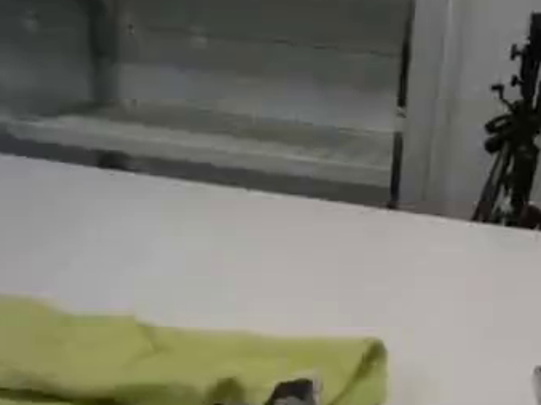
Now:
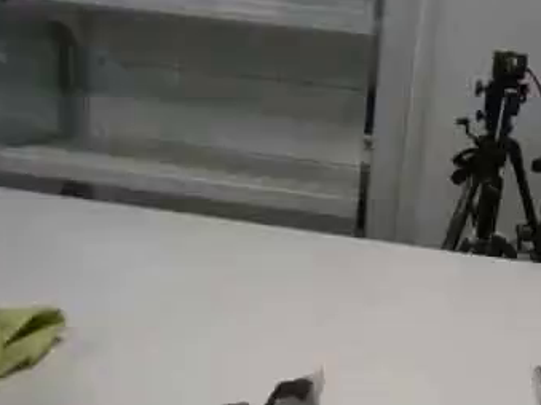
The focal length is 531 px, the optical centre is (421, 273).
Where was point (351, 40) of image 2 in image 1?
[383, 3]
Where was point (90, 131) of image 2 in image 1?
[122, 101]
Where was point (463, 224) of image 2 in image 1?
[496, 193]
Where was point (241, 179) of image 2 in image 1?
[273, 148]
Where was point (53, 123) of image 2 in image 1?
[86, 93]
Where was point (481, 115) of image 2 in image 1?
[516, 80]
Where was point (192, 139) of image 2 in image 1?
[222, 107]
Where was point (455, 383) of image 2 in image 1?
[503, 363]
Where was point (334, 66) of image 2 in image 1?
[364, 30]
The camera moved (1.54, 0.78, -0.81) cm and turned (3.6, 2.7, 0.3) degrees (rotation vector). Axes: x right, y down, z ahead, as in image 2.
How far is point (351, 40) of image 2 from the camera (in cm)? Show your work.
Same point in image 1: (383, 3)
Lens distortion: small
Without the rotation = (383, 3) rotated by (-3.6, -2.7, -0.3) degrees = (358, 43)
Shift in x = 358 − 351 = 7 px, too small to triangulate
Estimated depth ≈ 136.3 cm
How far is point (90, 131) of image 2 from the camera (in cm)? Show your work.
Same point in image 1: (122, 101)
Lens distortion: small
Without the rotation = (122, 101) rotated by (-3.6, -2.7, -0.3) degrees = (93, 135)
Shift in y = 135 − 131 = 4 px, too small to triangulate
Estimated depth ≈ 150.2 cm
